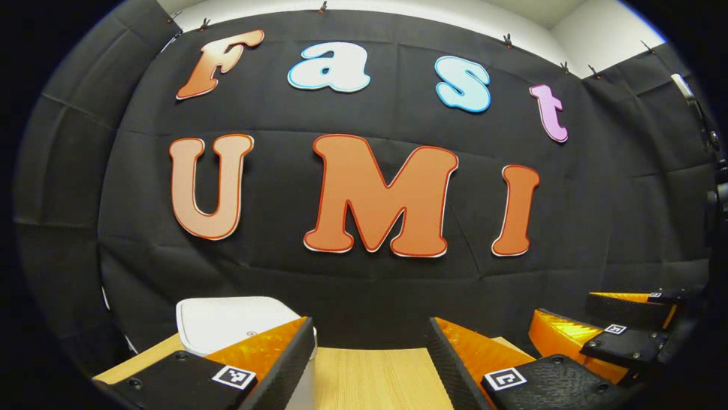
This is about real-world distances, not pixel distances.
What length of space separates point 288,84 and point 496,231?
0.78m

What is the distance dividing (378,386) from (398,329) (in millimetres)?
212

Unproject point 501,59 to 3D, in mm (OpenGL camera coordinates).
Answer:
(531, 655, -663)

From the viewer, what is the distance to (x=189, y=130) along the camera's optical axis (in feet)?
1.89

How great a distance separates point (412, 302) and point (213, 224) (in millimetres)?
604

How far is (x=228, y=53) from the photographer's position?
1.965 ft

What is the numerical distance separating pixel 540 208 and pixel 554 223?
94 mm

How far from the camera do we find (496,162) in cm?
62.7

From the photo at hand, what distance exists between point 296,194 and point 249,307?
32.4 cm

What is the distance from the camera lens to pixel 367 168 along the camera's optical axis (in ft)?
1.96

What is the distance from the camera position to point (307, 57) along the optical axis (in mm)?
612

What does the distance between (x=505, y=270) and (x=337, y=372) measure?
60.8 centimetres

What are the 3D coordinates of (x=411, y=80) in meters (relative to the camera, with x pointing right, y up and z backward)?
(0.138, 0.423, -0.624)

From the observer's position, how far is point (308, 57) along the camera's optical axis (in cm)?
61.2

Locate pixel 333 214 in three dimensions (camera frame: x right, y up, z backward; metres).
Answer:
(-0.074, -0.027, -0.588)

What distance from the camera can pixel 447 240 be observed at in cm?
61.3

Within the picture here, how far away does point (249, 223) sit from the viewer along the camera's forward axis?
0.58 metres

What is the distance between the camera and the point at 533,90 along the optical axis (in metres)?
0.64
